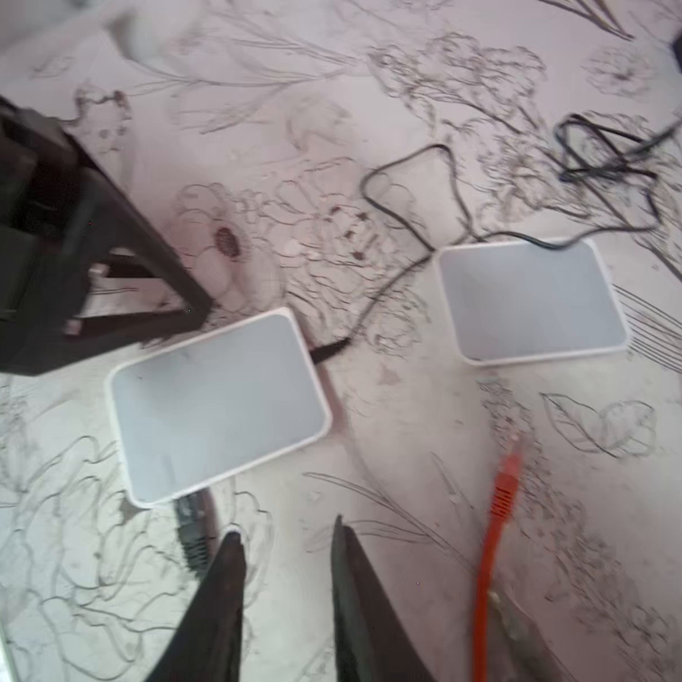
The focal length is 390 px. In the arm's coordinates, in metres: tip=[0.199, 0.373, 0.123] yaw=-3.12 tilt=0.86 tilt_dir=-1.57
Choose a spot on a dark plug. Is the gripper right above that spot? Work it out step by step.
Dark plug: at (191, 532)
Where the gripper would land: (277, 525)
Offset right in the image ≈ -0.041 m
Offset up in the image ≈ -0.002 m
Image right, in the arm's axes = (cos(yaw), sin(yaw)) = (cos(-3.12), sin(-3.12)) = (-1.000, -0.022)
Image up, in the arm's axes = (-sin(yaw), cos(yaw)) = (0.022, -1.000)
Move = offset right × image right + offset up × image up = -0.041 × (-1.000, -0.022) + (-0.002) × (0.022, -1.000) = (0.041, 0.003) m
Goal = tip + move = (0.199, 0.373) + (0.041, 0.003) = (0.240, 0.376) m
Length of the move = √(0.041² + 0.003²) = 0.041 m
Lined up (within 0.02 m)? 0.041 ≥ 0.02, so no
